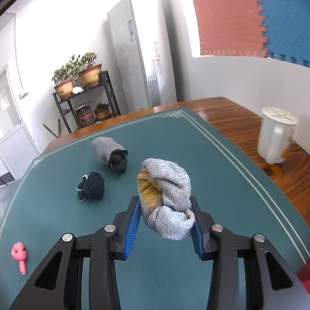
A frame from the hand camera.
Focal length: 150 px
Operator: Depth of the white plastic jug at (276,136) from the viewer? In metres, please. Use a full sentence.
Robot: The white plastic jug at (276,136) lies at roughly 0.197 metres from the camera.
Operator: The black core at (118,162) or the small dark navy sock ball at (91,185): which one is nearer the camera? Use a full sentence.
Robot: Comparing the black core at (118,162) with the small dark navy sock ball at (91,185), the nearer to the camera is the small dark navy sock ball.
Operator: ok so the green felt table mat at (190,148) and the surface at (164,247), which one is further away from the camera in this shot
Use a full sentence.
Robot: Checking the green felt table mat at (190,148) against the surface at (164,247), the farther from the camera turns out to be the green felt table mat at (190,148).
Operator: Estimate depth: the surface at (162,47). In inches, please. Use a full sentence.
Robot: In this image, the depth of the surface at (162,47) is roughly 39.8 inches.
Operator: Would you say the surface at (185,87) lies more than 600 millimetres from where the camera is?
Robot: Yes
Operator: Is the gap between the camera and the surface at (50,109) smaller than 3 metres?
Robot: Yes
